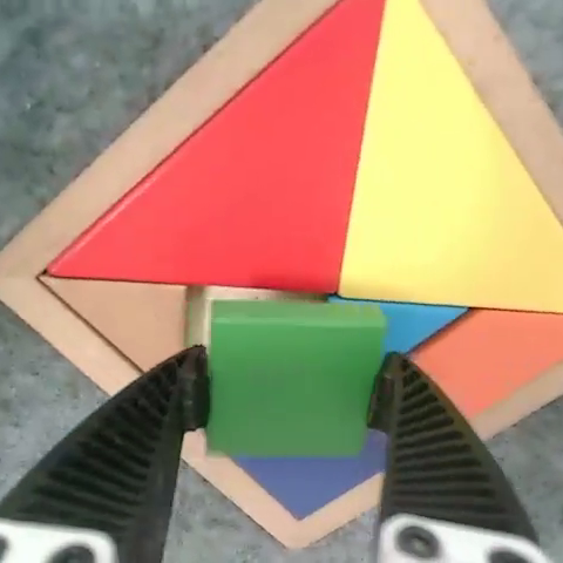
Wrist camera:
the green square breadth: 3.6 cm
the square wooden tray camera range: 11.5 cm
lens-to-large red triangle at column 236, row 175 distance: 11.4 cm
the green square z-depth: 11.7 cm
